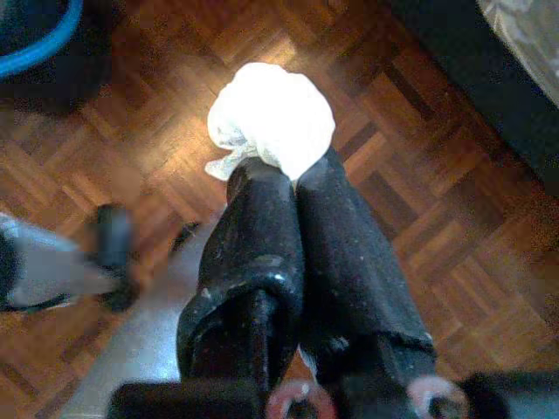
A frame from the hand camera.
In this image, the depth of the point at (423, 120) is roughly 68.4 cm.
Of the point at (54, 173) and the point at (550, 26), the shallower in depth is the point at (550, 26).
The point at (41, 56) sits 42.4 cm from the camera.
The point at (435, 133) has a depth from the camera of 68.8 cm.
The point at (263, 39) has a depth from the camera of 64.9 cm.
Going straight from the point at (263, 39) to the point at (41, 56) covers 36.4 cm.
Seen from the camera, the point at (127, 199) lies at a depth of 66.0 cm.
